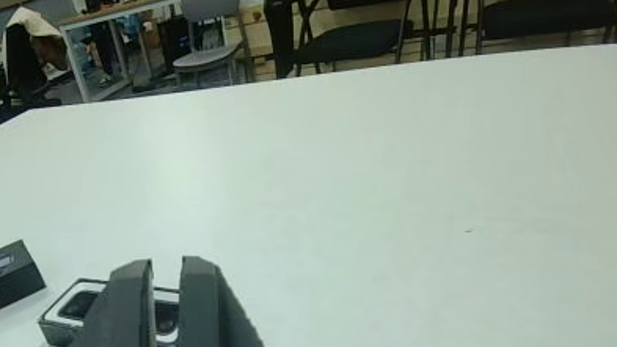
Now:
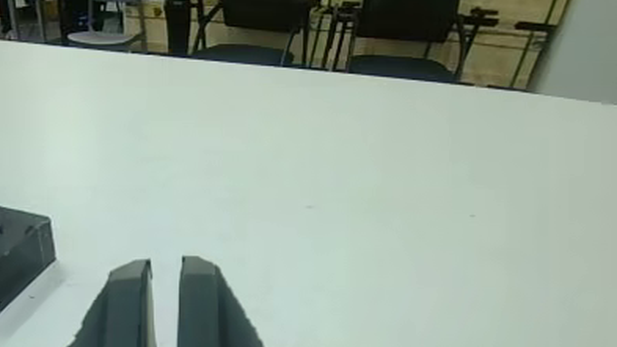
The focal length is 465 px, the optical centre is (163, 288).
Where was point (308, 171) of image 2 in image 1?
[459, 190]
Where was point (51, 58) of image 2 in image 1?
[173, 108]
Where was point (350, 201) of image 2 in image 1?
[514, 219]
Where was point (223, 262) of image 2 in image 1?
[384, 309]
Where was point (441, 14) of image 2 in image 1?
out of view
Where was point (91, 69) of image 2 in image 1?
[212, 112]
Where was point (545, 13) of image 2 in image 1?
out of view
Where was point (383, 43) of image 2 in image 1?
out of view
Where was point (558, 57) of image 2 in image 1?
out of view
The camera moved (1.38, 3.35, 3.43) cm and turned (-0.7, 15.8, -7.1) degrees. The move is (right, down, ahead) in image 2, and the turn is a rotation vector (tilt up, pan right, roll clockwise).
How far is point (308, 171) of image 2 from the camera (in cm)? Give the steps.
In image 1: (459, 190)
Lens distortion: small
Corrected for the turn = (459, 190) rotated by (0.7, -15.8, 7.1) degrees = (311, 222)
Shift in y = 222 − 171 = 51 px
Pixels from centre = 222 − 288 = -66 px
Depth = (focal length × move down − pixels from centre × move ahead) ÷ shift = (465 × 3.35 − (-66) × 3.43) ÷ 51 = (1557.75 − (-226.38)) ÷ 51 = 1784.13 ÷ 51 = 35.0 cm
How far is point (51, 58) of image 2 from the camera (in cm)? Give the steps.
In image 1: (173, 108)
Lens distortion: small
Corrected for the turn = (173, 108) rotated by (0.7, -15.8, 7.1) degrees = (66, 91)
Shift in y = 91 − 58 = 33 px
Pixels from centre = 91 − 288 = -197 px
Depth = (focal length × move down − pixels from centre × move ahead) ÷ shift = (465 × 3.35 − (-197) × 3.43) ÷ 33 = (1557.75 − (-675.71)) ÷ 33 = 2233.46 ÷ 33 = 67.7 cm
